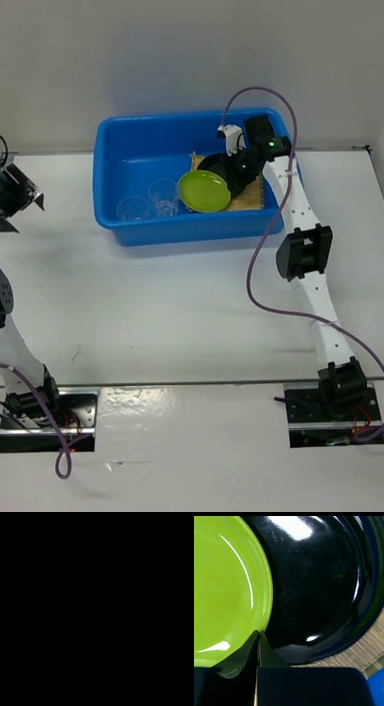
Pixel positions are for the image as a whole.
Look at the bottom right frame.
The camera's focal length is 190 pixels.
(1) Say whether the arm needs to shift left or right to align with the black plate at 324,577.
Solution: right
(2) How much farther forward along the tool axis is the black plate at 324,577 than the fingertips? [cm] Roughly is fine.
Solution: 4 centimetres
